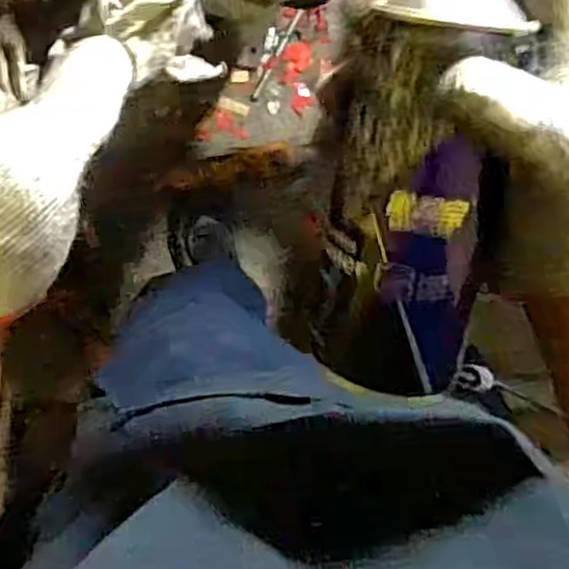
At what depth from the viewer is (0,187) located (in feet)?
0.753

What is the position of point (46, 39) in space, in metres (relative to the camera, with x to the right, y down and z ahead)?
(-0.091, -0.093, 0.257)

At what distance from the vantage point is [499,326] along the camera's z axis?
36.4 cm

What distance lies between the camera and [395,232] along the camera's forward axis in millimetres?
298

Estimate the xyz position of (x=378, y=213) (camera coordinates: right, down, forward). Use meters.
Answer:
(0.035, -0.030, 0.298)

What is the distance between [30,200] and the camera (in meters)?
0.234

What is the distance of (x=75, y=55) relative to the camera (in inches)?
9.62

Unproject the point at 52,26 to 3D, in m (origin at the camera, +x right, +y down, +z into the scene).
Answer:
(-0.088, -0.099, 0.257)

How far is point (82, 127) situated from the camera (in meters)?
0.244

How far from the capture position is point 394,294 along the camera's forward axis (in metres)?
0.309

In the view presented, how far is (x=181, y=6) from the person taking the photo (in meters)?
0.258

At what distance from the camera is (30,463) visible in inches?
19.94

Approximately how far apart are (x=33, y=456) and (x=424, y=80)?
0.380 meters
